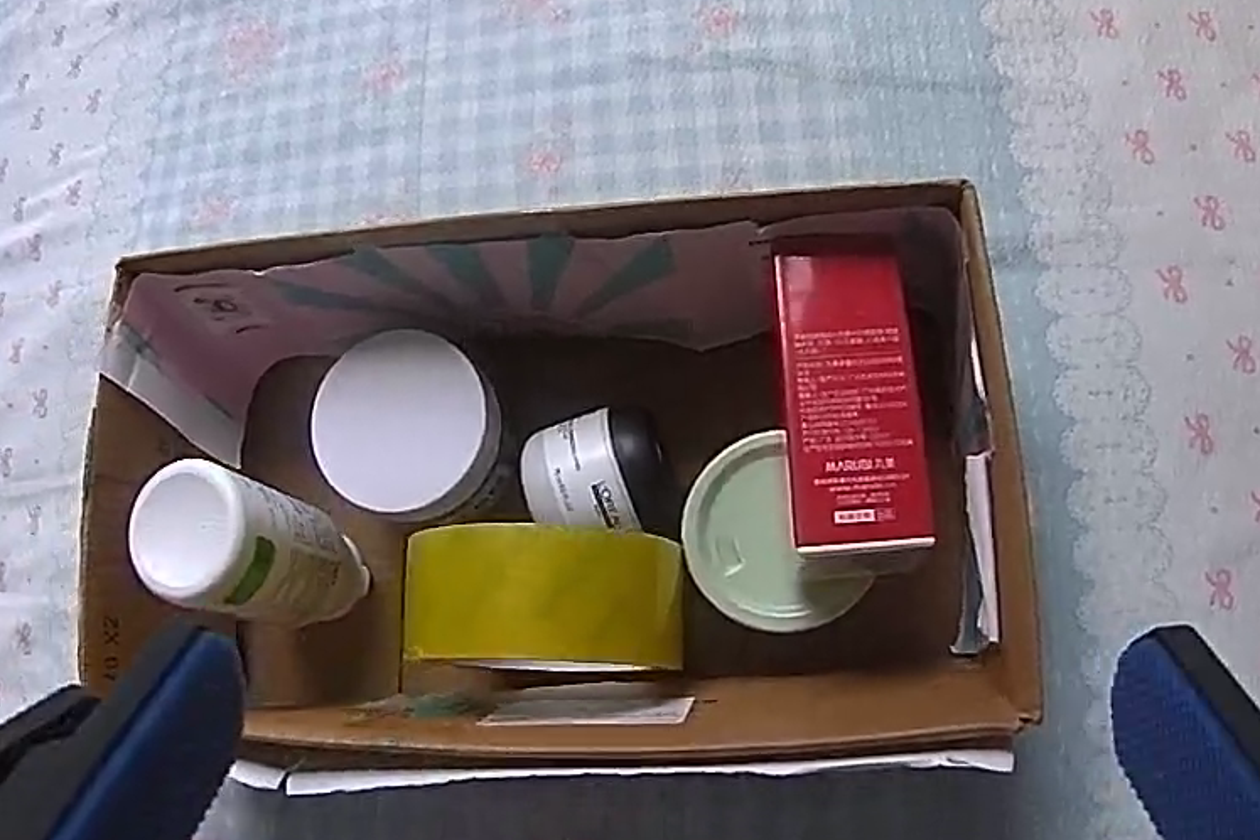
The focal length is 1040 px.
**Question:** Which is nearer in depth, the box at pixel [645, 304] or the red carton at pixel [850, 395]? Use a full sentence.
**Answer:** When the box at pixel [645, 304] and the red carton at pixel [850, 395] are compared by distance to the camera, the closer is the red carton.

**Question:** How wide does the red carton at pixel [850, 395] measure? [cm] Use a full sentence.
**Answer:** The real-world width of the red carton at pixel [850, 395] is close to 4.2 cm.

